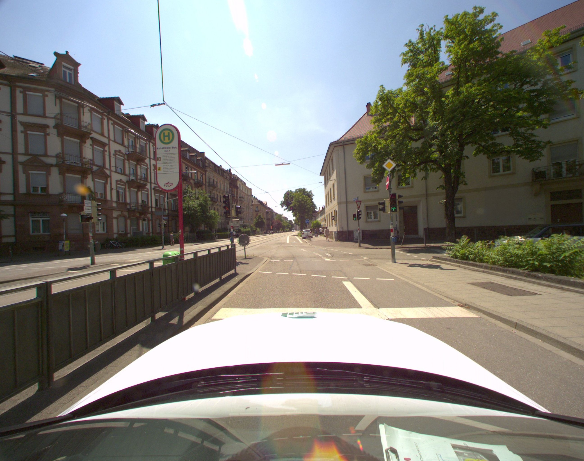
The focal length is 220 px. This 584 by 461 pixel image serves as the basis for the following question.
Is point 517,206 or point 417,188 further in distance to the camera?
point 417,188

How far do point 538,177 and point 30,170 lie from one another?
41356 mm

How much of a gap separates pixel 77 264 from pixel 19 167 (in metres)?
17.0

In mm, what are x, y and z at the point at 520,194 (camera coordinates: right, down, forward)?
(16584, -2509, 16152)

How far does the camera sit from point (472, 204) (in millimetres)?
17892

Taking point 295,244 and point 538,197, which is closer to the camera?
point 538,197

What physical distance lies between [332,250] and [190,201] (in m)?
30.3

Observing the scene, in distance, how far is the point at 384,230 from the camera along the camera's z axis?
21.4 meters

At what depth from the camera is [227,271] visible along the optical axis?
6.91 meters

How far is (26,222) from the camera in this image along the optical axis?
65.3 ft

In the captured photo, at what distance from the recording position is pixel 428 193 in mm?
19616

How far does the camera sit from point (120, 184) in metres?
27.0

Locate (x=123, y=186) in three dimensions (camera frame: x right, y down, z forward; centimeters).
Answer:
(-2169, -530, 2743)

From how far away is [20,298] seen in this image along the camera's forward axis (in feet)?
18.1

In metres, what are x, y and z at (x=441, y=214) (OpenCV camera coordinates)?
(12.72, -1.27, 19.15)

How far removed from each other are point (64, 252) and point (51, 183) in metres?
7.42

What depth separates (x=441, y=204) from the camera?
19.1 meters

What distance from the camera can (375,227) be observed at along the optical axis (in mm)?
21873

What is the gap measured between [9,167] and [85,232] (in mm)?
7566

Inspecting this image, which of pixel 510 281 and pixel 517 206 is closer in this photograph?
pixel 510 281

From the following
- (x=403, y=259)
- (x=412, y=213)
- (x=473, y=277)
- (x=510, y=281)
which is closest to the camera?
(x=510, y=281)

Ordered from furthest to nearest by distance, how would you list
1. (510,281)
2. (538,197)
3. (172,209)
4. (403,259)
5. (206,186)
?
(206,186), (172,209), (538,197), (403,259), (510,281)

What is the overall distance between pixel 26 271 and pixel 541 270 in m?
19.2
